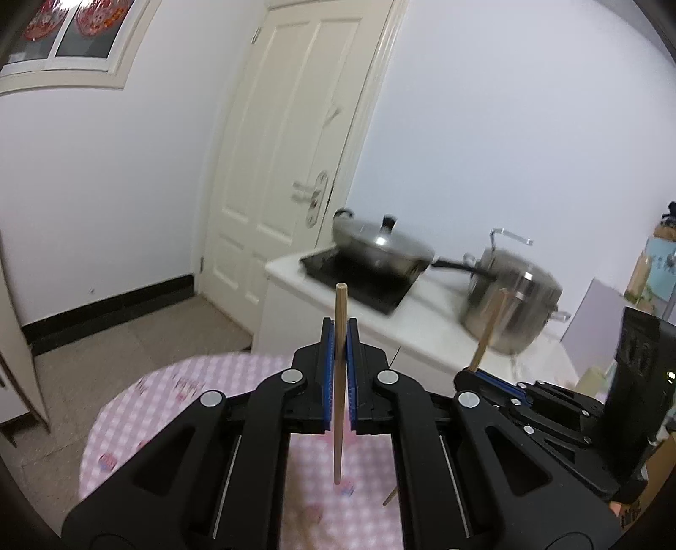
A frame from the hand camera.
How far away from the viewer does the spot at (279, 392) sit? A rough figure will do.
about 3 in
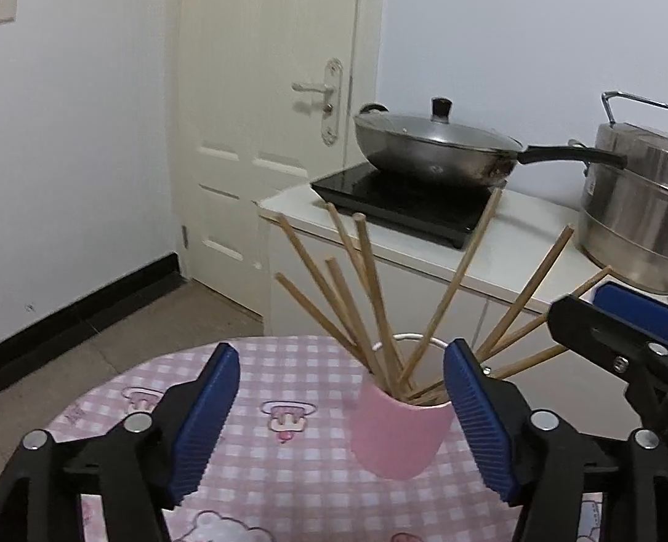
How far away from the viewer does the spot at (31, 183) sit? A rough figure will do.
about 41 in
